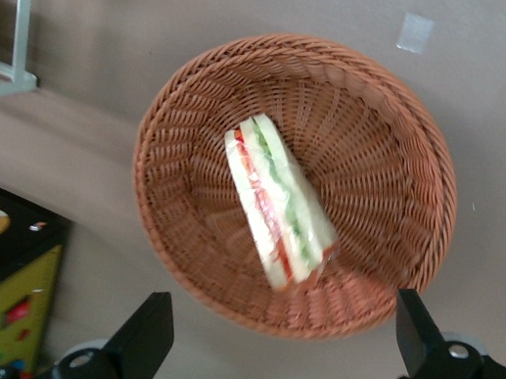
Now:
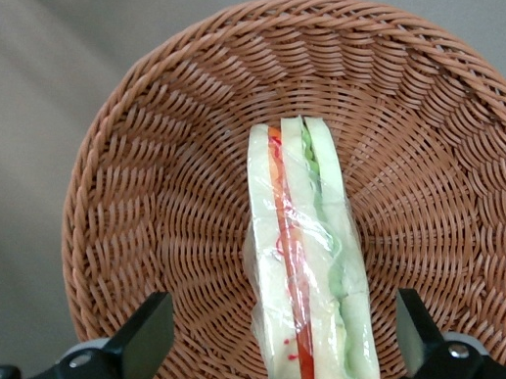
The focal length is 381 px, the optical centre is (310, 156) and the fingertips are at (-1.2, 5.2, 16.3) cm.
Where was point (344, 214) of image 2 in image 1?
[289, 174]
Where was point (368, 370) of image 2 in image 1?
[314, 254]
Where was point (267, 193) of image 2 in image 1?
[243, 175]
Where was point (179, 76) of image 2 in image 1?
[169, 120]
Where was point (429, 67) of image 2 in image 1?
[312, 61]
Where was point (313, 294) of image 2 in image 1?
[279, 224]
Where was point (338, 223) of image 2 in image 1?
[286, 180]
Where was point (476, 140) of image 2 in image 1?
[368, 92]
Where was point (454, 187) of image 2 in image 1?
[371, 124]
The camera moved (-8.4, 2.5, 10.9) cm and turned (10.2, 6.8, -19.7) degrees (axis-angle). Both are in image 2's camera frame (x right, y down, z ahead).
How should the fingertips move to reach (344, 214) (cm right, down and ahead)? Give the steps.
In image 1: (289, 174)
Lens distortion: small
With the camera's turn undone = (289, 174) rotated by (-10.2, -6.8, 19.7) degrees = (226, 226)
Shift in x = 226 - 344 = -118 px
Pixels from centre = 226 - 310 = -84 px
Depth = (focal length * move right - pixels from centre * move ahead) / shift = (381 * (-8.4) - (-84) * 10.9) / (-118) = (-3200.4 - (-915.6)) / (-118) = -2284.8 / (-118) = 19.4 cm
Right of the camera = (x - centre x) * depth / focal length = (344 - 310) * 19.4 / 381 = 1.7 cm
Down from the camera = (y - centre y) * depth / focal length = (214 - 156) * 19.4 / 381 = 3.0 cm
Offset = (right, down, depth) - fingertips = (1.7, 3.0, 19.4) - (-1.2, 5.2, 16.3) = (2.9, -2.2, 3.1) cm
Between the fingers? no
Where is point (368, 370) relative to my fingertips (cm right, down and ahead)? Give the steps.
In image 1: (314, 254)
Lens distortion: small
With the camera's turn undone = (314, 254) rotated by (-10.2, -6.8, 19.7) degrees = (220, 318)
Shift in x = 220 - 368 = -148 px
Pixels from centre = 220 - 310 = -90 px
Depth = (focal length * move right - pixels from centre * move ahead) / shift = (381 * (-8.4) - (-90) * 10.9) / (-148) = (-3200.4 - (-981)) / (-148) = -2219.4 / (-148) = 15.0 cm
Right of the camera = (x - centre x) * depth / focal length = (368 - 310) * 15.0 / 381 = 2.3 cm
Down from the camera = (y - centre y) * depth / focal length = (370 - 156) * 15.0 / 381 = 8.4 cm
Offset = (right, down, depth) - fingertips = (2.3, 8.4, 15.0) - (-1.2, 5.2, 16.3) = (3.5, 3.2, -1.3) cm
Between the fingers? no
